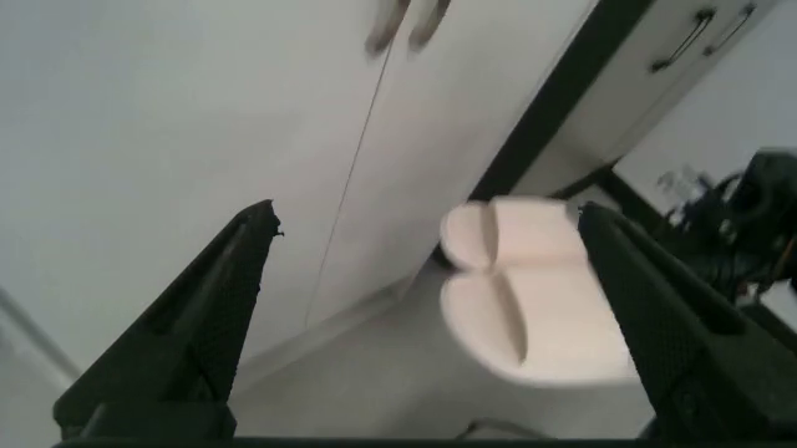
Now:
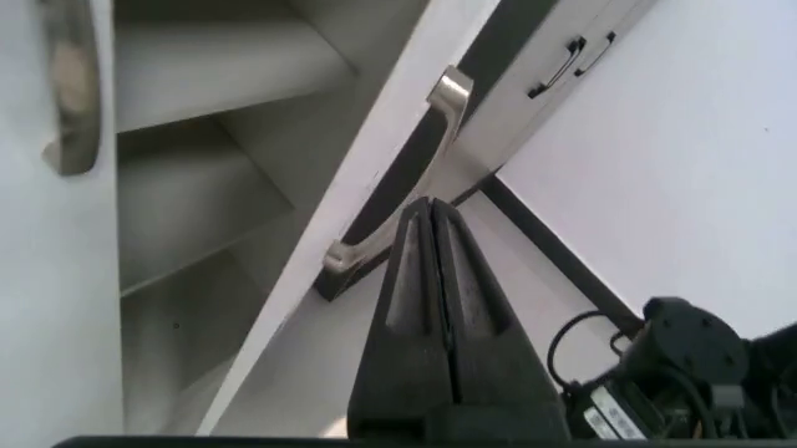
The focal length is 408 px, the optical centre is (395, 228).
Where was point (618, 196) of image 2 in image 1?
hidden
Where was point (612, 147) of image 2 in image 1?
[750, 131]
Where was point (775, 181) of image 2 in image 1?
out of view
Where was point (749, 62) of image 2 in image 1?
out of view
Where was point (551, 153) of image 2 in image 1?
[676, 141]
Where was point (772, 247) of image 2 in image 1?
out of view
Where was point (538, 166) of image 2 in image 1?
[661, 155]
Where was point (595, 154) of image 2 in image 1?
[730, 140]
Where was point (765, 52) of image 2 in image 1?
out of view
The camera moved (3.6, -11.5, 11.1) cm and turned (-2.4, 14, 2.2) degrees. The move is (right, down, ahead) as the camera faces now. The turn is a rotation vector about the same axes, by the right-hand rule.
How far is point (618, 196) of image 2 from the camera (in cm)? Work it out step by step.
Match in image 1: hidden, so can't triangulate
Estimated depth ≈ 126.1 cm
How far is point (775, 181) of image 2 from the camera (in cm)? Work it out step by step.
Match in image 1: out of view, so can't triangulate
Estimated depth ≈ 102.6 cm
